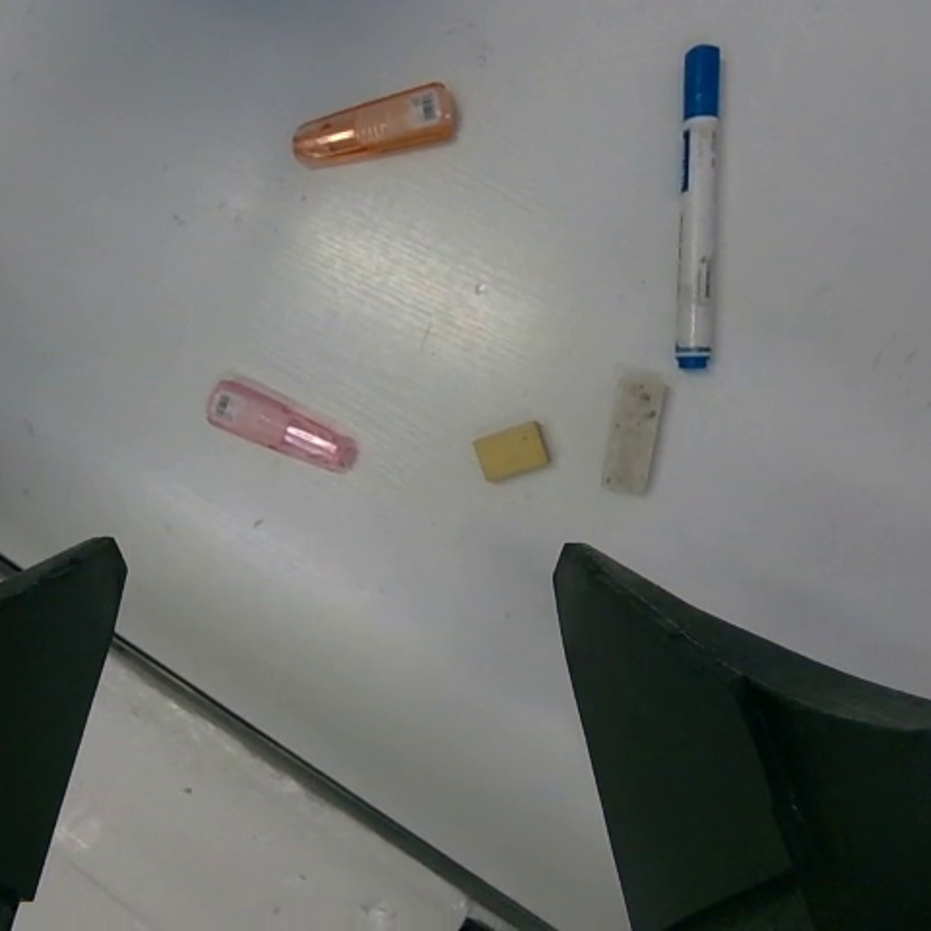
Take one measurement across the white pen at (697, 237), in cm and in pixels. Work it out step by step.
Actual span ≈ 14.3 cm
Opposite edges: (693, 369), (704, 46)
Span in the image = sqrt((704 - 693)^2 + (369 - 46)^2) = 323 px
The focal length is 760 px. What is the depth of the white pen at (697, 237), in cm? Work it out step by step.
Depth = focal length * actual span / span in the image = 760 * 14.3 / 323 = 33.6 cm
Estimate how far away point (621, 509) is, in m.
0.371
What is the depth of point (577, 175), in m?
0.366
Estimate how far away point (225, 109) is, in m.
0.417
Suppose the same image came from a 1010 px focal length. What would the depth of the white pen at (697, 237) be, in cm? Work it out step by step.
Depth = focal length * actual span / span in the image = 1010 * 14.3 / 323 = 44.7 cm
